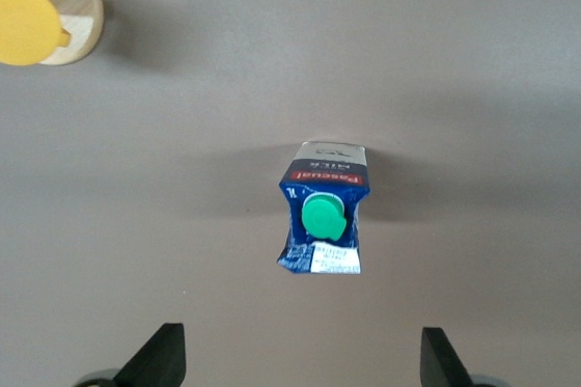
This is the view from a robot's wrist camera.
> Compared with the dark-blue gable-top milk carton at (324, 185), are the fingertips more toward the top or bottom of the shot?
Bottom.
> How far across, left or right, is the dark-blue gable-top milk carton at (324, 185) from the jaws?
Right by 6 mm.
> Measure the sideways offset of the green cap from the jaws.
Right by 6 mm.
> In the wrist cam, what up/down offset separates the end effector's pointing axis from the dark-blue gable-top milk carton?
Up by 59 mm.
